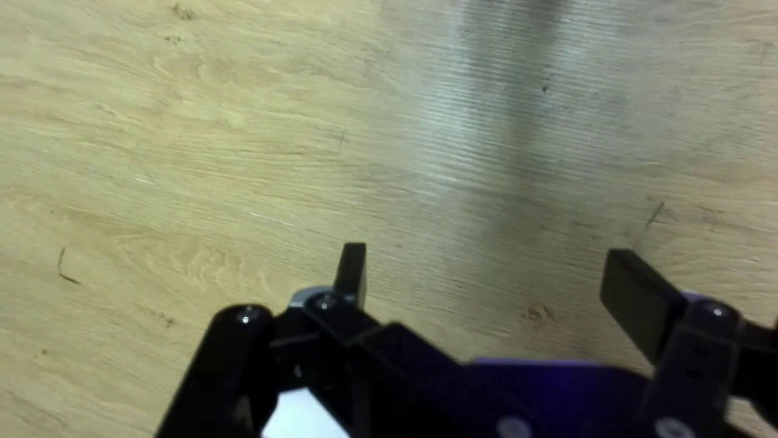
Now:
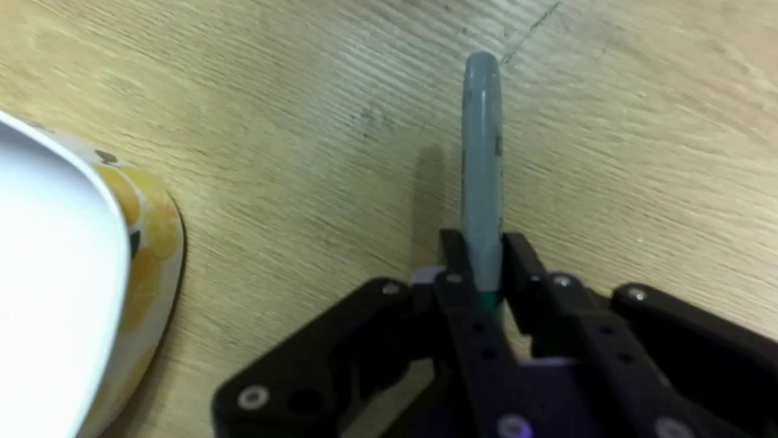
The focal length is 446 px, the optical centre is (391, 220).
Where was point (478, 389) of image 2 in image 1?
on the gripper
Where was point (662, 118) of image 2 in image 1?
out of view
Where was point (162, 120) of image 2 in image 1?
hidden
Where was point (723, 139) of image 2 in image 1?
out of view
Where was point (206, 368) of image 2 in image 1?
out of view
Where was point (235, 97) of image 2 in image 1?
[435, 314]
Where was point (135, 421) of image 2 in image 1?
out of view
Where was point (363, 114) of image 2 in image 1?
[531, 311]
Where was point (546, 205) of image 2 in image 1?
hidden
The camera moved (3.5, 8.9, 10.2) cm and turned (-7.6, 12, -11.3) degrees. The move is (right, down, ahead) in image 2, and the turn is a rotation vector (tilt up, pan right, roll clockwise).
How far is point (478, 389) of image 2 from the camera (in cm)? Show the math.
Same point in image 1: it moves with the camera, so can't triangulate
Depth ~ 7.8 cm
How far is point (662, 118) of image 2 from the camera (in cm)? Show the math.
Same point in image 1: out of view, so can't triangulate
Depth ~ 23.3 cm
